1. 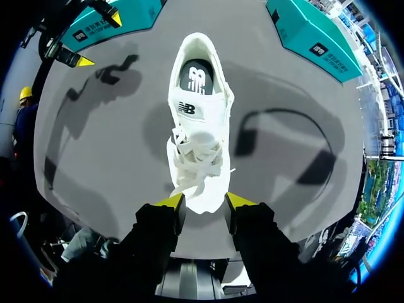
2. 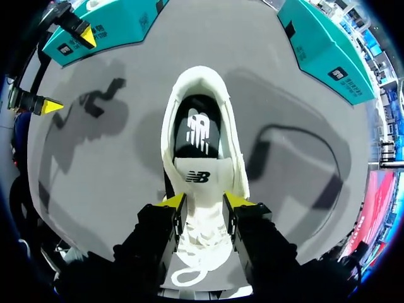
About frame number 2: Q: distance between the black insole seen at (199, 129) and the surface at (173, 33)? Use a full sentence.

The actual distance between the black insole seen at (199, 129) and the surface at (173, 33) is close to 0.253 m.

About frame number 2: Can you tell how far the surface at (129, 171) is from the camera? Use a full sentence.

Measured from the camera, the surface at (129, 171) is 0.205 m away.

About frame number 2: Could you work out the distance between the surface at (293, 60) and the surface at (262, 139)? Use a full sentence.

Taking depth into account, the surface at (293, 60) and the surface at (262, 139) are 0.251 m apart.

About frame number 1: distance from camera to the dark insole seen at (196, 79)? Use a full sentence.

The estimated depth of the dark insole seen at (196, 79) from the camera is 0.219 m.

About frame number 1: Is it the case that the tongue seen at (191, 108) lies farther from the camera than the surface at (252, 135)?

no

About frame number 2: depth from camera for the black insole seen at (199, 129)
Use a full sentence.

The z-distance from the camera to the black insole seen at (199, 129) is 0.174 m.

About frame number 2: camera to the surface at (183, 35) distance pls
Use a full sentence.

The surface at (183, 35) has a depth from the camera of 0.226 m.

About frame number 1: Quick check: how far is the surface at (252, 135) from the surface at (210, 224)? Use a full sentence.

The distance of the surface at (252, 135) from the surface at (210, 224) is about 0.214 m.

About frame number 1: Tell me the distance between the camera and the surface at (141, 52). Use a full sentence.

The distance from the camera to the surface at (141, 52) is 0.252 m.

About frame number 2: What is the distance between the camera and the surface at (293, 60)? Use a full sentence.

Measured from the camera, the surface at (293, 60) is 0.243 m away.

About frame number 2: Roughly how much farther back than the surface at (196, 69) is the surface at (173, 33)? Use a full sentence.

The extra depth of the surface at (173, 33) over the surface at (196, 69) is 0.128 m.

